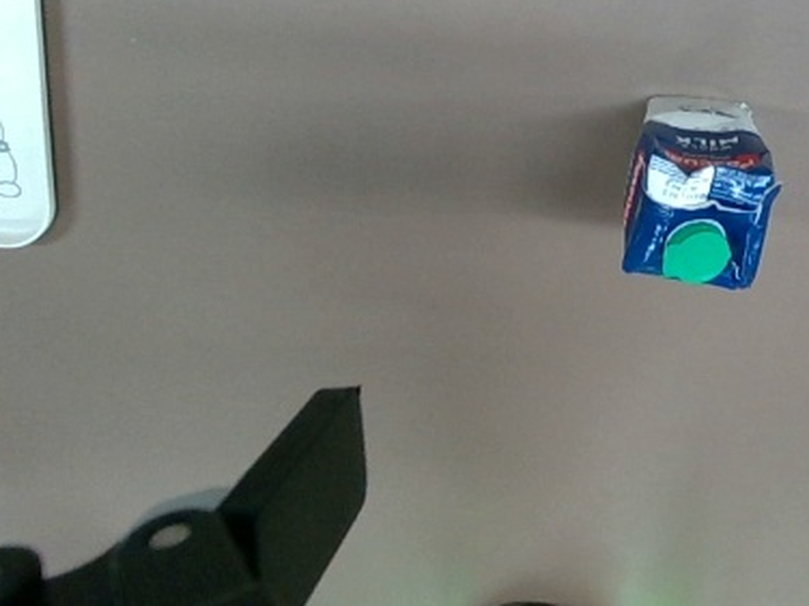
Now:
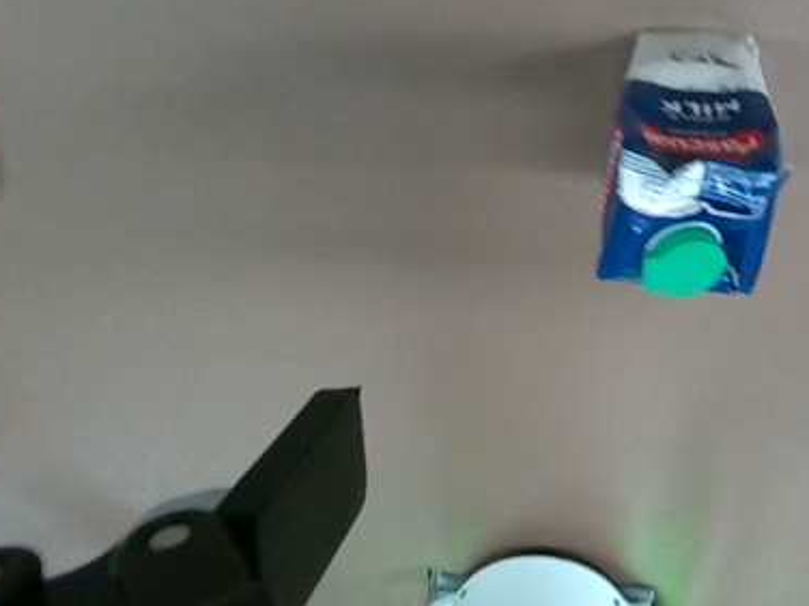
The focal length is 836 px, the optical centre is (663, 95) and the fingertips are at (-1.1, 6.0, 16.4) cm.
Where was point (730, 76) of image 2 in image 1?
[730, 122]
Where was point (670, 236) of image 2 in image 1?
[685, 228]
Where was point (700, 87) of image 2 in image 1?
[705, 128]
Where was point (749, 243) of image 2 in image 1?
[749, 238]
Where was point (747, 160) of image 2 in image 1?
[748, 169]
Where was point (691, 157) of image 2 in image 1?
[703, 166]
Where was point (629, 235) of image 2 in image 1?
[651, 230]
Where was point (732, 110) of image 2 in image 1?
[732, 142]
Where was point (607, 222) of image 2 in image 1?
[631, 225]
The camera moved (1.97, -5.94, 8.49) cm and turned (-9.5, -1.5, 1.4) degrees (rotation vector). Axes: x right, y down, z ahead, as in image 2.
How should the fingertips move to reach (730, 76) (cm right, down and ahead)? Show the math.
In image 1: (730, 122)
Lens distortion: small
Corrected for the turn = (730, 122) rotated by (9.5, 1.5, -1.4) degrees = (752, -19)
Shift in y = -19 − 76 = -95 px
Pixels from centre = -19 − 95 = -114 px
Depth = (focal length × move down − pixels from centre × move ahead) ÷ shift = (836 × (-5.94) − (-114) × 8.49) ÷ (-95) = (-4965.84 − (-967.86)) ÷ (-95) = -3997.98 ÷ (-95) = 42.1 cm
Right of the camera = (x − centre x) × depth ÷ focal length = (730 − 663) × 42.1 ÷ 836 = 3.4 cm
Down from the camera = (y − centre y) × depth ÷ focal length = (76 − 95) × 42.1 ÷ 836 = -1.0 cm
From the fingertips = (right, down, depth) − fingertips = (3.4, -1.0, 42.1) − (-1.1, 6.0, 16.4) = (4.5, -7.0, 25.7) cm
Would the fingertips close on that exact spot? no
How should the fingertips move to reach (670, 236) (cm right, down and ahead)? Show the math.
In image 1: (685, 228)
Lens distortion: small
Corrected for the turn = (685, 228) rotated by (9.5, 1.5, -1.4) degrees = (708, 88)
Shift in y = 88 − 236 = -148 px
Pixels from centre = 88 − 95 = -7 px
Depth = (focal length × move down − pixels from centre × move ahead) ÷ shift = (836 × (-5.94) − (-7) × 8.49) ÷ (-148) = (-4965.84 − (-59.43)) ÷ (-148) = -4906.41 ÷ (-148) = 33.2 cm
Right of the camera = (x − centre x) × depth ÷ focal length = (670 − 663) × 33.2 ÷ 836 = 0.3 cm
Down from the camera = (y − centre y) × depth ÷ focal length = (236 − 95) × 33.2 ÷ 836 = 5.6 cm
From the fingertips = (right, down, depth) − fingertips = (0.3, 5.6, 33.2) − (-1.1, 6.0, 16.4) = (1.4, -0.4, 16.8) cm
Would the fingertips close on that exact spot? no
